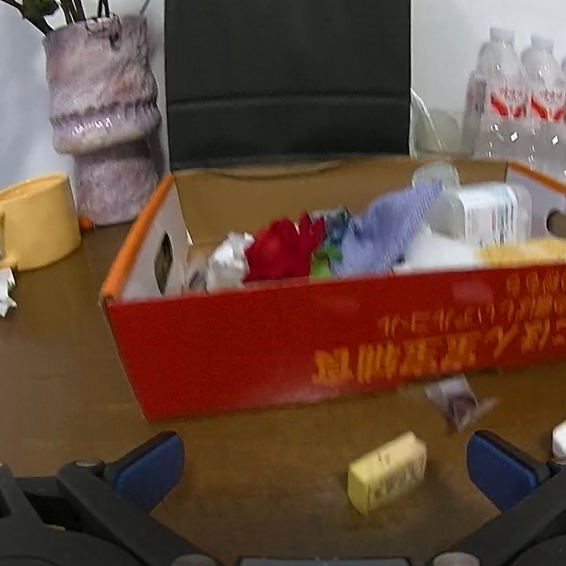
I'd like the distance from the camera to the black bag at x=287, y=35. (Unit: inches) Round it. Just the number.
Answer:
15
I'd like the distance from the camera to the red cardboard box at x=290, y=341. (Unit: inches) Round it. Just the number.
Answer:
8
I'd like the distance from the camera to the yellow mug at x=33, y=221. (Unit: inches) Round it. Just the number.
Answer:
14
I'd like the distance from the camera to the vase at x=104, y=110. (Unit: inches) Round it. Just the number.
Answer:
15
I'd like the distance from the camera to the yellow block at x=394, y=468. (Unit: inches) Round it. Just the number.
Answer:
6
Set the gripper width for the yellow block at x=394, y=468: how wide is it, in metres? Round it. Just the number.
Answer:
0.03
